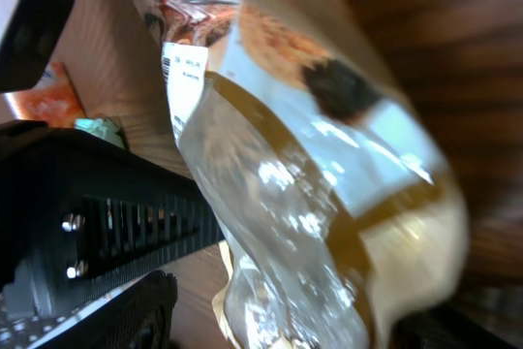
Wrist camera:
- In this picture, the white barcode label at x=184, y=57 is left of the gripper or right?
- left
- The white barcode label at x=184, y=57 is how far from the camera? Give it in cm.
- approximately 9.2cm
